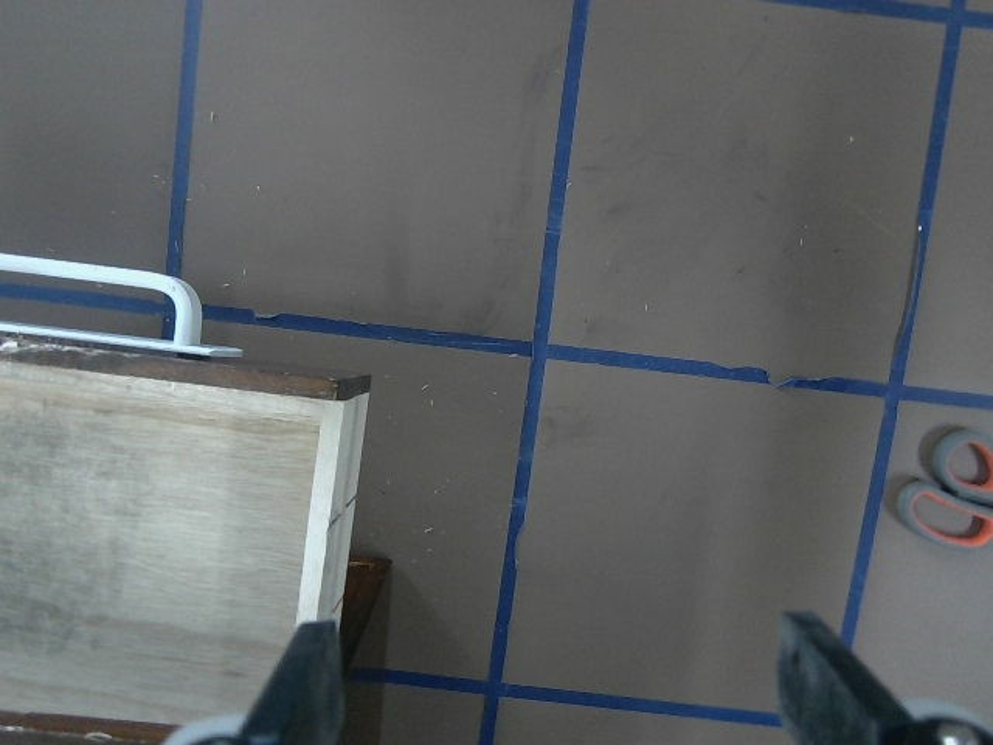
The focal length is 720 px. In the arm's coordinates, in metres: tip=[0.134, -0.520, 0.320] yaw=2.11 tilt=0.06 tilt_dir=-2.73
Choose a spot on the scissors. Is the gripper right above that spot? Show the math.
Scissors: pixel (967, 497)
Where the gripper would land: (518, 437)
Gap right in the image ≈ 0.303 m
Gap up in the image ≈ -0.050 m
Image right, in the arm's axes = (cos(yaw), sin(yaw)) = (cos(2.11), sin(2.11)) = (-0.513, 0.858)
Image up, in the arm's axes = (-sin(yaw), cos(yaw)) = (-0.858, -0.513)
Move = gap right × image right + gap up × image up = 0.303 × (-0.513, 0.858) + (-0.050) × (-0.858, -0.513) = (-0.113, 0.286) m
Target = tip + move = (0.134, -0.520) + (-0.113, 0.286) = (0.021, -0.234) m
Length of the move = √((-0.113)² + 0.286²) = 0.308 m
Lined up (within 0.02 m)? 0.308 ≥ 0.02, so no
